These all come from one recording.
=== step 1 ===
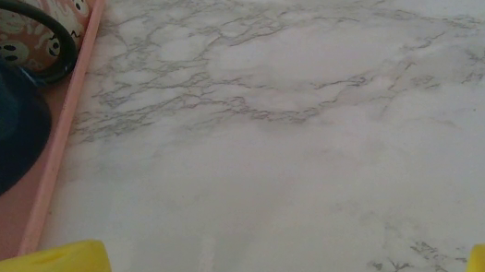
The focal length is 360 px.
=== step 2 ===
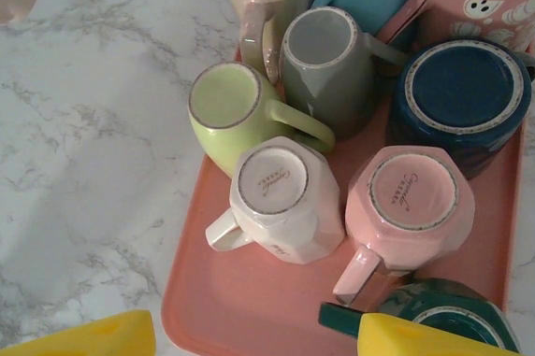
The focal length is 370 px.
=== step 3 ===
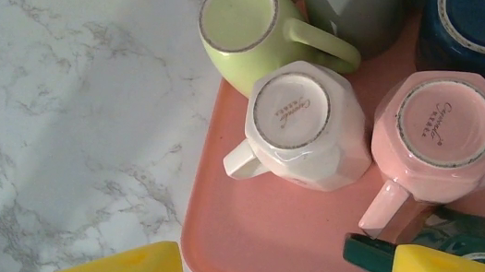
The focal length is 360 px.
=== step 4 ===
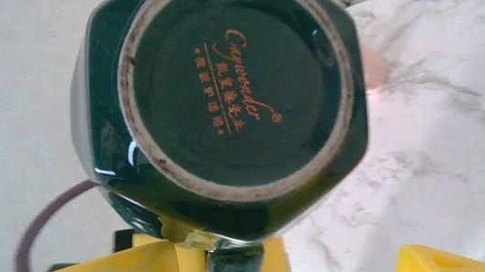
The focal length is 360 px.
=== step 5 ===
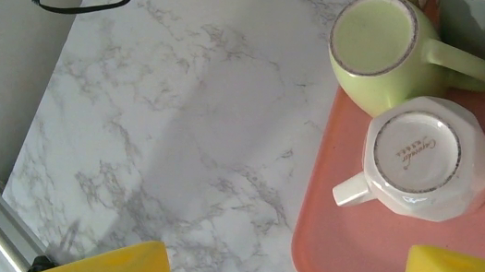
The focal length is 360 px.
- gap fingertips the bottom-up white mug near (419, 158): 0.130 m.
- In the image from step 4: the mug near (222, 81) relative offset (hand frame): 0.013 m to the left; 0.049 m up; 0.002 m back.
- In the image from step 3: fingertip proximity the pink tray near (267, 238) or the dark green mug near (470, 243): The dark green mug.
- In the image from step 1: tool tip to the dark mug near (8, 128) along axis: 0.082 m.
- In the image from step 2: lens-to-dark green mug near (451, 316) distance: 0.183 m.
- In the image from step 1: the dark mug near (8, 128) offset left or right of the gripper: 0.132 m to the left.
